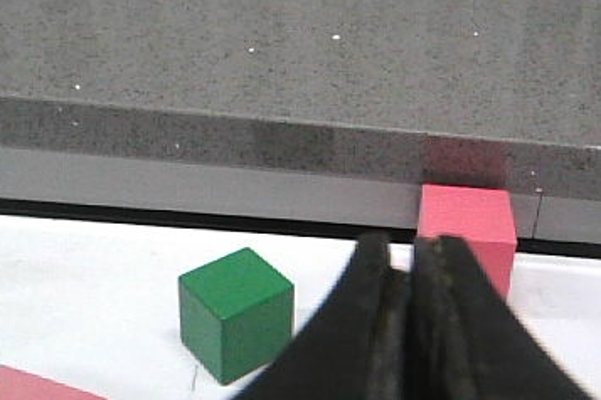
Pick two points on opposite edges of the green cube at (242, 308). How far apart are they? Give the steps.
True span: about 7.3 cm
Opposite edges: (182, 340), (290, 284)
Span in pixels = sqrt((290 - 182)^2 + (340 - 284)^2) = 122 px
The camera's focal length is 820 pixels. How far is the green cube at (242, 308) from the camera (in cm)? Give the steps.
Depth = focal length * true span / span in pixels = 820 * 7.3 / 122 = 49.1 cm
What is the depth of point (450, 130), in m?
0.561
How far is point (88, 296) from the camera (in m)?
0.524
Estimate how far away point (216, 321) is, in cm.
45.0
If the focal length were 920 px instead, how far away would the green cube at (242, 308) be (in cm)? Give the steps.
Depth = focal length * true span / span in pixels = 920 * 7.3 / 122 = 55.0 cm
